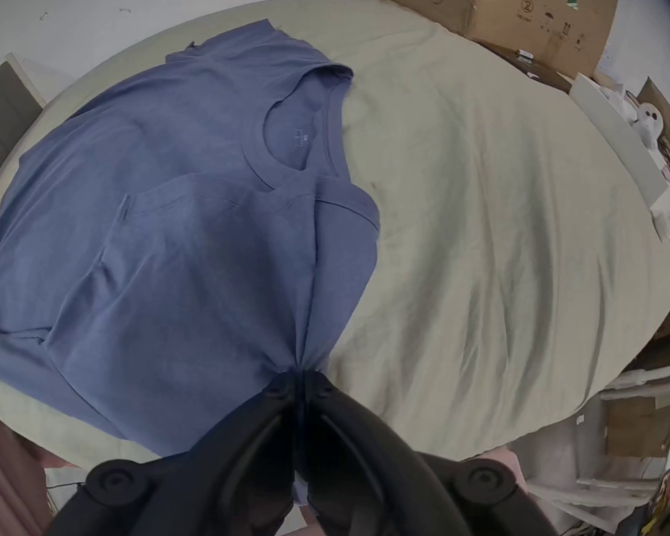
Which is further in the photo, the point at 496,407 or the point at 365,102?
the point at 365,102

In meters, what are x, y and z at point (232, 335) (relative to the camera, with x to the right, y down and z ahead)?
(-0.049, 0.033, 0.117)

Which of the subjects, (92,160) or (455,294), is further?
(92,160)

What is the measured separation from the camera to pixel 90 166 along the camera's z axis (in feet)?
0.60

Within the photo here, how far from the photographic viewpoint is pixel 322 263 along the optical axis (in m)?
0.13

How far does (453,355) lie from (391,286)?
0.05 m

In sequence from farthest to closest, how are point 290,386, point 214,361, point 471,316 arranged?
point 471,316
point 214,361
point 290,386

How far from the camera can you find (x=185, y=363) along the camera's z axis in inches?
4.32

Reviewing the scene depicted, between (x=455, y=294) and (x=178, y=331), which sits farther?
(x=455, y=294)

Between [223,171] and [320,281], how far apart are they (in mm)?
116

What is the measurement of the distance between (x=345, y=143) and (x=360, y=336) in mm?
144

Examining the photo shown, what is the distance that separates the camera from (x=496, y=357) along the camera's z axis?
0.13 meters

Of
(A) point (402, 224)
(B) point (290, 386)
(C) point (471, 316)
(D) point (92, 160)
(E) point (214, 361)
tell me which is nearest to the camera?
(B) point (290, 386)

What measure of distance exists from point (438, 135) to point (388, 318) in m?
0.17

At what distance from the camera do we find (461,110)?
21.5cm

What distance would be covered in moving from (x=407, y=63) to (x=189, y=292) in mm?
354

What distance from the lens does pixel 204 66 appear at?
0.24 meters

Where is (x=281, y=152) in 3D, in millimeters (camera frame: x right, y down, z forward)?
(-39, -87, 180)

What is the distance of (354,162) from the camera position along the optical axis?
0.18 m

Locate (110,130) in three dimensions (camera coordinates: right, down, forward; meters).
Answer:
(-0.266, -0.173, 0.203)

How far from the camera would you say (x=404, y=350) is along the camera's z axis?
5.05 inches

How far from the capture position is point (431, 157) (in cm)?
18.4

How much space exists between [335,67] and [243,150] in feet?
0.48
